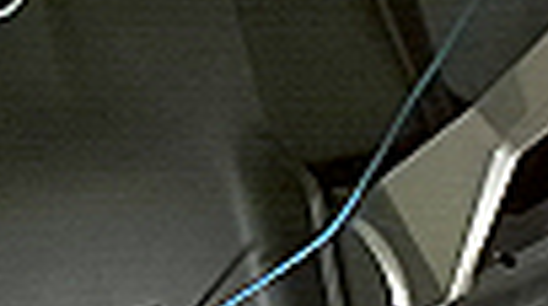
From this vantage point, how far off is point (x=212, y=99)?
A) 14 inches
B) 22 inches
=> A
Say the depth of point (x=131, y=195).
A) 12 inches
B) 3 inches
C) 7 inches
=> A
camera to point (x=142, y=169) distance pls
A) 13 inches
B) 19 inches
C) 9 inches
D) 6 inches
=> A
How far are point (x=142, y=169) and point (x=212, y=99) from each other? Round it.
=> 3 inches
the depth at point (x=480, y=297)?
A) 12 inches
B) 8 inches
=> A
